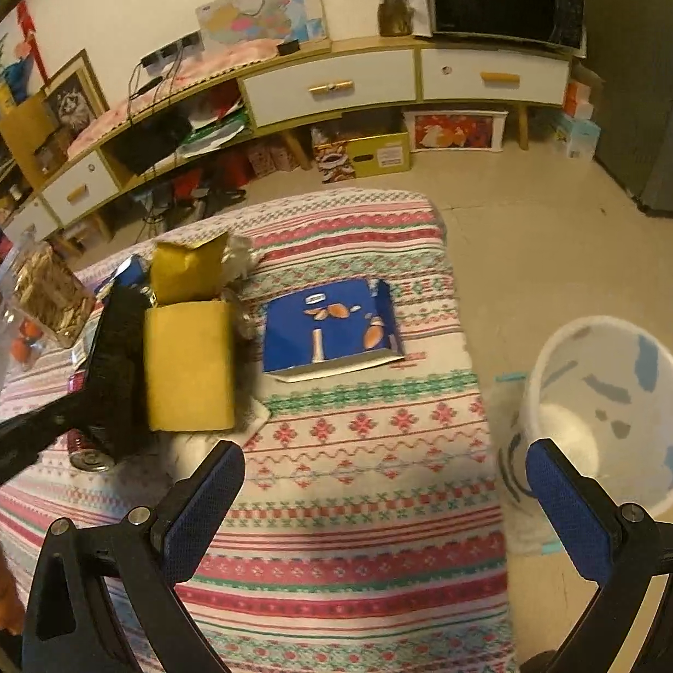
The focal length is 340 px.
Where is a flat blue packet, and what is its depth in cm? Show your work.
Pixel: (331, 334)
Edges: (262, 344), (394, 314)
Size in the image = √((394 − 262)² + (344 − 314)²) = 135 px
Actual size ≈ 10.1 cm
Depth = focal length × actual size ÷ size in the image = 340 × 10.1 ÷ 135 = 25.4 cm
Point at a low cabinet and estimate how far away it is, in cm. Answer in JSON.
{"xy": [331, 94], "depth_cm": 72.6}
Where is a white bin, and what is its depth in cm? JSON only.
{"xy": [615, 411], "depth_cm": 32.9}
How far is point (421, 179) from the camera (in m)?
0.887
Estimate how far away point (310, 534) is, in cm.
18.9
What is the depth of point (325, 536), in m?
0.188
